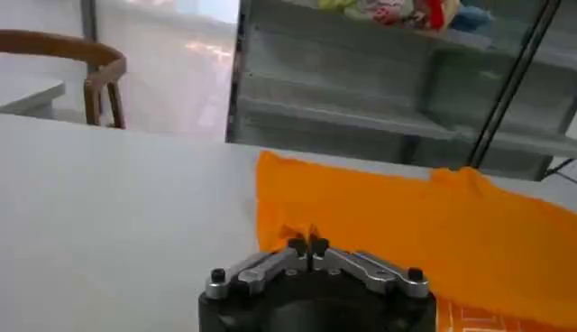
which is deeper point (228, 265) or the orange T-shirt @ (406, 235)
Ranking point (228, 265) and the orange T-shirt @ (406, 235) by depth, the farther comes out as the orange T-shirt @ (406, 235).

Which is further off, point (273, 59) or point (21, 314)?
When point (273, 59) and point (21, 314) are compared by camera distance, the farther is point (273, 59).

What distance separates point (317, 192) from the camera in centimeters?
The camera is separated from point (317, 192) by 42.0 cm.

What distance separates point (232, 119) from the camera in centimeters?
Looking through the camera, point (232, 119) is about 97.0 cm away.

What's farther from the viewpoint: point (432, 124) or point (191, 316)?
Given point (432, 124) and point (191, 316), the farther one from the lens is point (432, 124).

